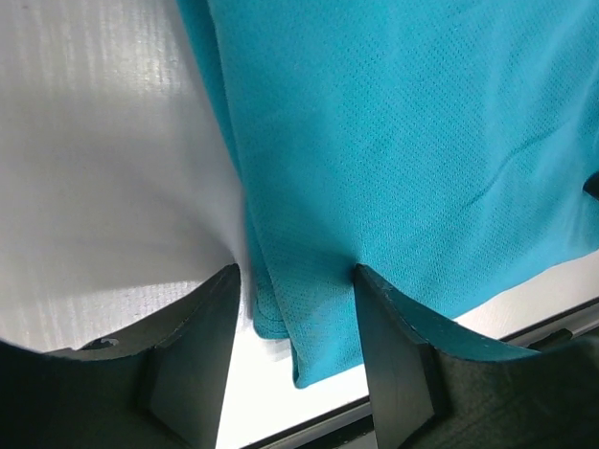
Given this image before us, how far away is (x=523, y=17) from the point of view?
0.460ft

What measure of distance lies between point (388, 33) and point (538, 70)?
8.4cm

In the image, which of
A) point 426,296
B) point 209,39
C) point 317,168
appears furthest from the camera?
point 426,296

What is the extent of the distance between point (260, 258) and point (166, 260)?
0.033m

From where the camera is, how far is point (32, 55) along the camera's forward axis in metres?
0.093

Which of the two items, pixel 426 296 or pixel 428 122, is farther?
pixel 426 296

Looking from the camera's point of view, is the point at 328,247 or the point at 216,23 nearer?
the point at 216,23

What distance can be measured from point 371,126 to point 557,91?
0.101m

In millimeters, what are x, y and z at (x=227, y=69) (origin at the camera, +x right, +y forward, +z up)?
(-20, 104, 43)

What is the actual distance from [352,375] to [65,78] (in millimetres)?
203

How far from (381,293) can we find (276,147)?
0.178 feet

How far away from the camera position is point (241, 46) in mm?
102

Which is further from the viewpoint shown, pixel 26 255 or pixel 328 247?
pixel 328 247

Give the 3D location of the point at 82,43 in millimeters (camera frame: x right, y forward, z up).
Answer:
(-56, 97, 47)

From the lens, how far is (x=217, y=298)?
0.357ft

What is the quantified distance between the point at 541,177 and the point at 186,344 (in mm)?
190

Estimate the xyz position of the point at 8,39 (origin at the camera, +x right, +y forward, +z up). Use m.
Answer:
(-0.070, 0.090, 0.045)

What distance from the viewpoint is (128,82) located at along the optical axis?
0.106 m

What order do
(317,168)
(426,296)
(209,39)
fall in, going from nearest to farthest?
(209,39) → (317,168) → (426,296)

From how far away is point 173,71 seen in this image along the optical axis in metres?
0.110

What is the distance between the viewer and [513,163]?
17.6 cm

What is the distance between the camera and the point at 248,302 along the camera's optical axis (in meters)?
0.156

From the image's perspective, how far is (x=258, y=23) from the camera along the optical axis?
0.327ft
